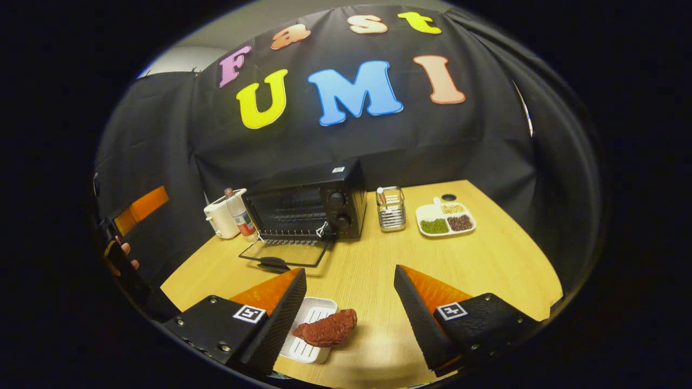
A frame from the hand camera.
Figure out whether the surface at 383,120 or the surface at 332,247 is nearer the camera.
surface at 332,247
distance from camera to the surface at 376,233 in inches? Roughly is fine. Digits only.
18
Quick one: depth of the surface at 279,169 in inches? Roughly is fine. Digits only.
30
Which sits in front relative to the camera, the surface at 228,172 or the surface at 433,302?
surface at 433,302
Work out how far the surface at 277,223 is from the camera's viewpoint. Use inches. Roughly is fine. Digits only.
21
How far is the surface at 277,223 from the surface at 376,233 in inches? Roughly is fine. Digits only.
12
